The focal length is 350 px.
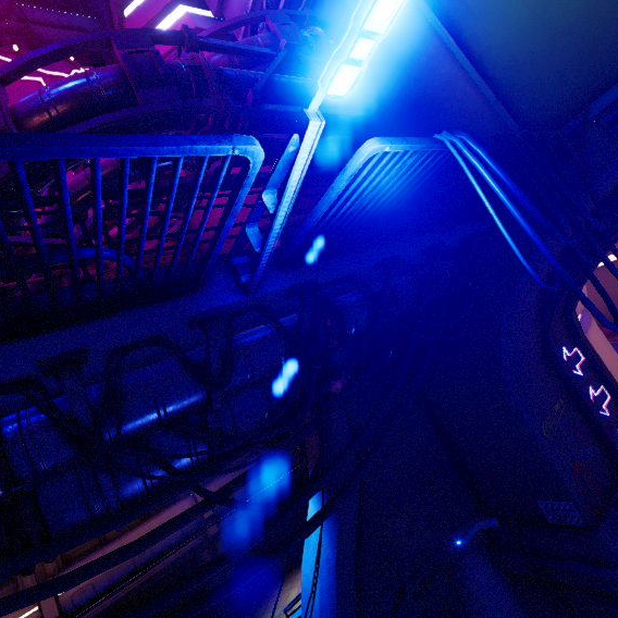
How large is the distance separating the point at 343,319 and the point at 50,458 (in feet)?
14.9

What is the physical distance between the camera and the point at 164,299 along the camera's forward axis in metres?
3.95

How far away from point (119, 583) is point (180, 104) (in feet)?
48.8

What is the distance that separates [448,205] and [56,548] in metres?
7.33

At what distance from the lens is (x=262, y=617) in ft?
40.7

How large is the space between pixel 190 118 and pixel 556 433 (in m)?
12.2

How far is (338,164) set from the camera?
440 inches

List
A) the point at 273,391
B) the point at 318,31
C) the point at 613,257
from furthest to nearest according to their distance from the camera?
the point at 613,257, the point at 318,31, the point at 273,391

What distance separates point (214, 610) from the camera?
1338 cm

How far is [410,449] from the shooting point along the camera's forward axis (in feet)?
35.6

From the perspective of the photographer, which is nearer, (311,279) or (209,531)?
(311,279)

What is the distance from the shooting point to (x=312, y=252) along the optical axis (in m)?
5.07

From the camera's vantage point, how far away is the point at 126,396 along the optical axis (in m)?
4.32

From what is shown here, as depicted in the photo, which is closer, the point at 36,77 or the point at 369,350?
the point at 369,350

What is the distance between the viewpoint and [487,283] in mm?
9064

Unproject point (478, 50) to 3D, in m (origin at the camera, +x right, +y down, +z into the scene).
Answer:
(3.49, -5.34, 7.20)

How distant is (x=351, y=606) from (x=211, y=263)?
8612 mm

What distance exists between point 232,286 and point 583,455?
36.1 feet

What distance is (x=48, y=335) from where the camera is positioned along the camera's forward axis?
10.8 ft

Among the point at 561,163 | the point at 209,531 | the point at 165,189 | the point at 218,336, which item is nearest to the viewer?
the point at 218,336

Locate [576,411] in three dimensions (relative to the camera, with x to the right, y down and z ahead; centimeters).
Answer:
(789, 304, 1051)

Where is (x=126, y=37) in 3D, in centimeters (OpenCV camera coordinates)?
(-360, -535, 672)

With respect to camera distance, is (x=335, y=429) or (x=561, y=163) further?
(x=335, y=429)
